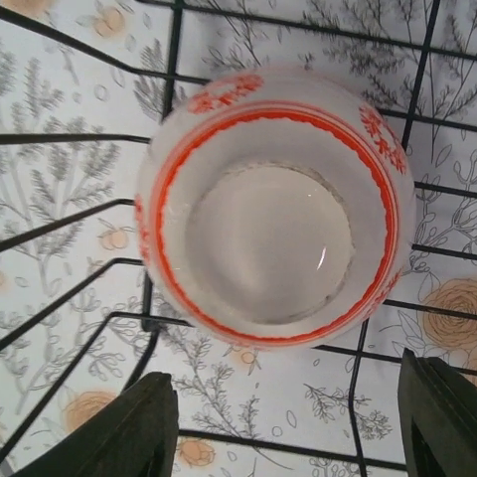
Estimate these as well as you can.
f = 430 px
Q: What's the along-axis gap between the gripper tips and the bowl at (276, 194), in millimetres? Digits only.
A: 49
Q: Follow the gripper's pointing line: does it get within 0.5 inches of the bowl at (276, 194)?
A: No
